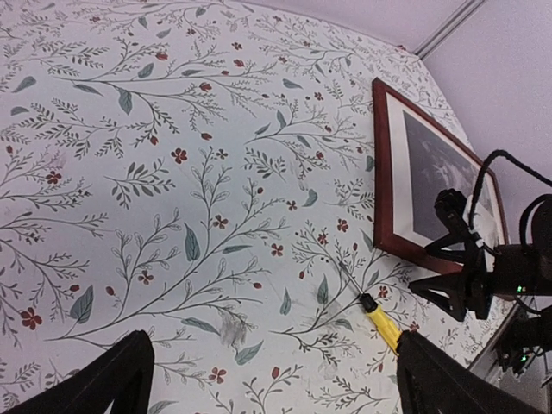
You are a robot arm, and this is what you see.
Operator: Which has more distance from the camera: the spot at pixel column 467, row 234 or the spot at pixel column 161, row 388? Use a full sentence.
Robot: Of the spot at pixel column 161, row 388 and the spot at pixel column 467, row 234, the more distant from the viewpoint is the spot at pixel column 467, row 234.
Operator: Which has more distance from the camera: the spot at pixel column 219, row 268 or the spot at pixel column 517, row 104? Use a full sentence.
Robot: Of the spot at pixel column 517, row 104 and the spot at pixel column 219, row 268, the more distant from the viewpoint is the spot at pixel column 517, row 104.
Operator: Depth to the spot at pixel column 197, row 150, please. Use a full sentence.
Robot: The distance between the camera and the spot at pixel column 197, row 150 comes out to 0.294 m.
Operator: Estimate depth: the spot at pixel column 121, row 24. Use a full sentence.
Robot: The spot at pixel column 121, row 24 sits 0.315 m from the camera.
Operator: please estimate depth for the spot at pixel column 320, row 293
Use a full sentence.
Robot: From where the picture was taken, the spot at pixel column 320, row 293 is about 0.291 m away.
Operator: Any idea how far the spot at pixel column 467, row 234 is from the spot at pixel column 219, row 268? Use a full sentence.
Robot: The estimated distance from the spot at pixel column 219, row 268 to the spot at pixel column 467, row 234 is 0.242 m.
